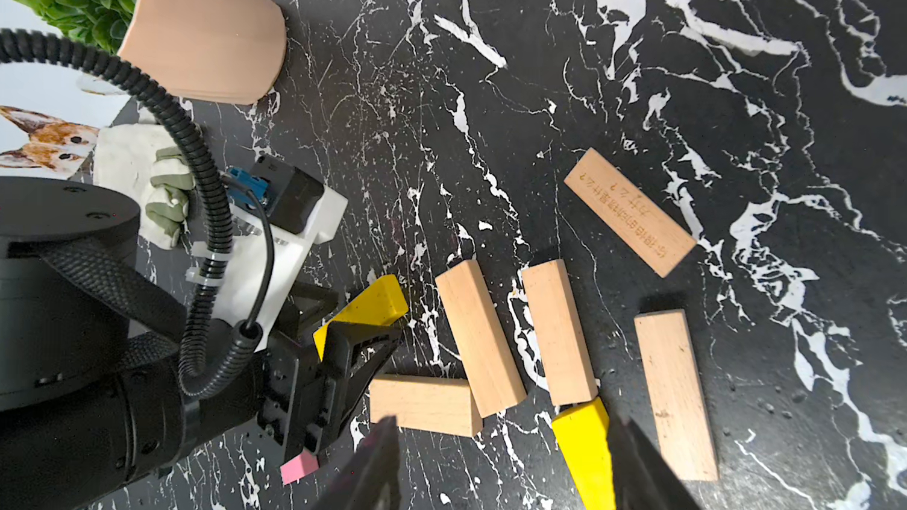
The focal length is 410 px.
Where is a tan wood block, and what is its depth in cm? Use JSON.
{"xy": [642, 224], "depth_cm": 21.9}
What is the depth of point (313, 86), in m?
0.387
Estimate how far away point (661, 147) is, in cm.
23.1
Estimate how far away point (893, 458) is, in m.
0.176
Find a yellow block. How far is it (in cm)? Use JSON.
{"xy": [578, 425], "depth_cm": 22.5}
